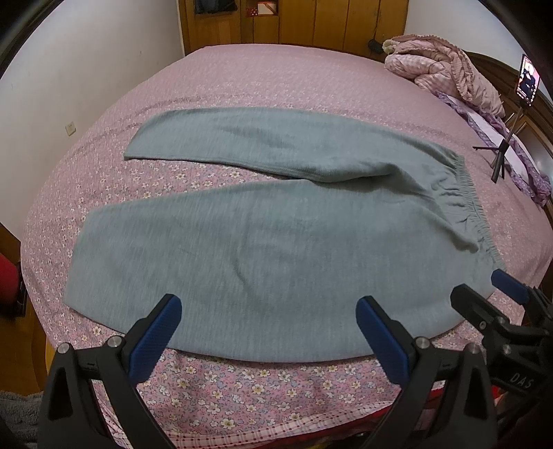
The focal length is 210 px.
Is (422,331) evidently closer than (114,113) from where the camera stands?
Yes

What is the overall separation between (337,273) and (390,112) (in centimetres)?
48.2

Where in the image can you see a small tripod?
(504, 148)

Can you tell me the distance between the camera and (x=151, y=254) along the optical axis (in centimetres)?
20.0

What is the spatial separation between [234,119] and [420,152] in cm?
35.2

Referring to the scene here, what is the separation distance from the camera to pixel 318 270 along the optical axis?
19.7cm

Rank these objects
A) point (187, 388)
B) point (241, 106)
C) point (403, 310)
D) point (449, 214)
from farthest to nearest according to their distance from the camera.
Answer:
point (241, 106)
point (449, 214)
point (403, 310)
point (187, 388)

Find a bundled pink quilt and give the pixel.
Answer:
(446, 76)

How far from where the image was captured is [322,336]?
167 millimetres

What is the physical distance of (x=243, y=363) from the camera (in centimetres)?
15.8

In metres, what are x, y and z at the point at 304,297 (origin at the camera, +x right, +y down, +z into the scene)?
(0.034, 0.056, 0.185)

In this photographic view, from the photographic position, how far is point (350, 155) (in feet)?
0.92

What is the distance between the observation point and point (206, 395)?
0.14 metres

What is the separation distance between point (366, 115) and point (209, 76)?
46.8 centimetres

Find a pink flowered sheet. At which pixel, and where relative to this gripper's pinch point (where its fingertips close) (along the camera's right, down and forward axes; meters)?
(276, 383), offset (0.009, 0.090, 0.018)

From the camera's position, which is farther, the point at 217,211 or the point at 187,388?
the point at 217,211

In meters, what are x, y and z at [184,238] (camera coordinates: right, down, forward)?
(-0.085, 0.003, 0.209)

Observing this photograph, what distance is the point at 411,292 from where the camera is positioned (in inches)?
7.27

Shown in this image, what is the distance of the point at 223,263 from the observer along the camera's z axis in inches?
7.80

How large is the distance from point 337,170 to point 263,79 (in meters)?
0.43
